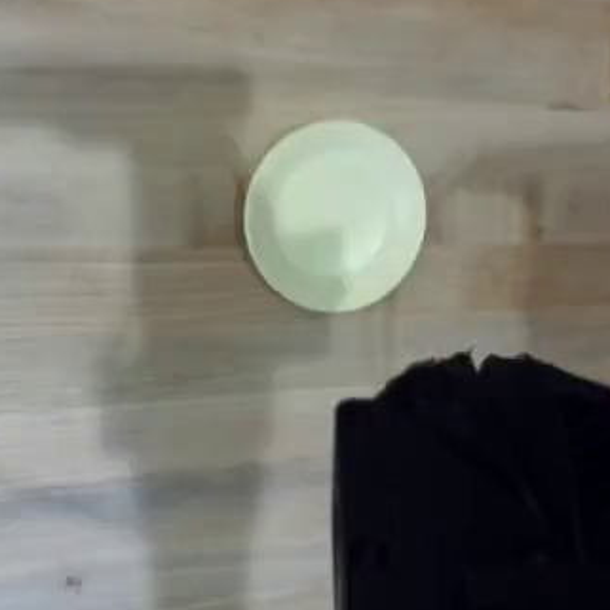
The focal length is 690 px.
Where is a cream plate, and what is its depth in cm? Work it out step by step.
Position in the image: (335, 200)
Edges: (334, 120), (334, 310)
Apparent size = 310 - 120 = 190 px
Physical size: about 11.4 cm
Depth = focal length * physical size / apparent size = 690 * 11.4 / 190 = 41.4 cm
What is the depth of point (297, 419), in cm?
44.0
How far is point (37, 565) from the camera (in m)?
0.406
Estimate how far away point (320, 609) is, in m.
0.474
